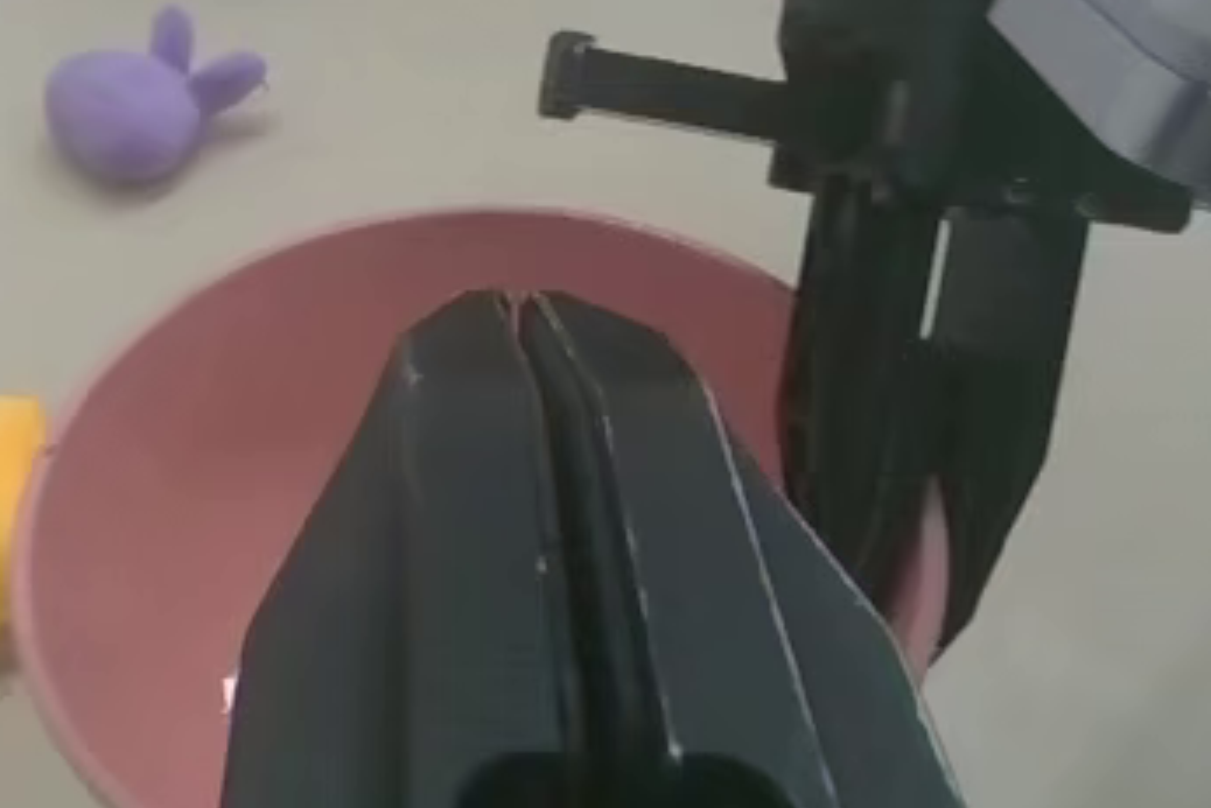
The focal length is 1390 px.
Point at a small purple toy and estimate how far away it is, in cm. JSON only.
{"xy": [124, 110], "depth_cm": 58.7}
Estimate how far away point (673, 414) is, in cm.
7.4
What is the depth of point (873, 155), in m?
0.179
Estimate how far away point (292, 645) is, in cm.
6.5
